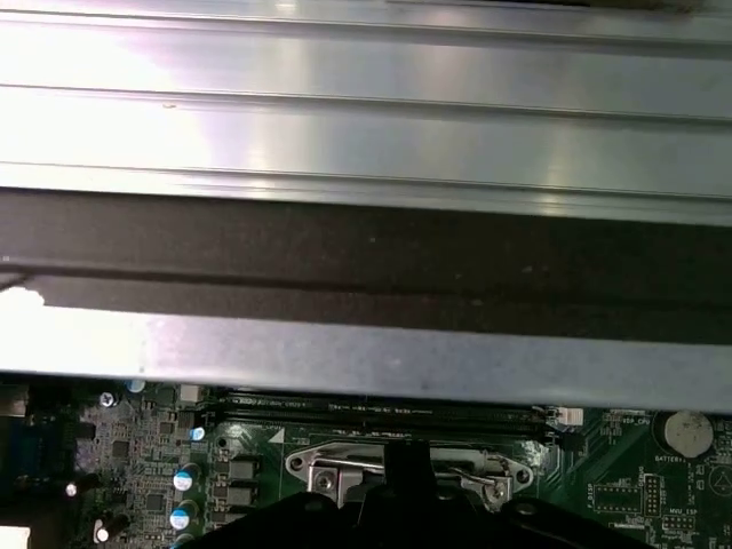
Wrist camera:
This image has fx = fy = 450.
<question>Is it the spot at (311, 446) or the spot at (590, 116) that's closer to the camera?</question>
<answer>spot at (311, 446)</answer>
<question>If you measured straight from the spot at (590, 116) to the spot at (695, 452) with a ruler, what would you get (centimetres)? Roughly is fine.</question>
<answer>16</answer>
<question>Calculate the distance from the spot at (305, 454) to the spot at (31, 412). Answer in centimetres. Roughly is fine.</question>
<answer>11</answer>
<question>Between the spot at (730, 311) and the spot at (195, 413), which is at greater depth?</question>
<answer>spot at (195, 413)</answer>
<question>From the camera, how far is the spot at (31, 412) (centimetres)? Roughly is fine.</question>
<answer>17</answer>
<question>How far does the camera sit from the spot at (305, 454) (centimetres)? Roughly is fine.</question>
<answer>19</answer>
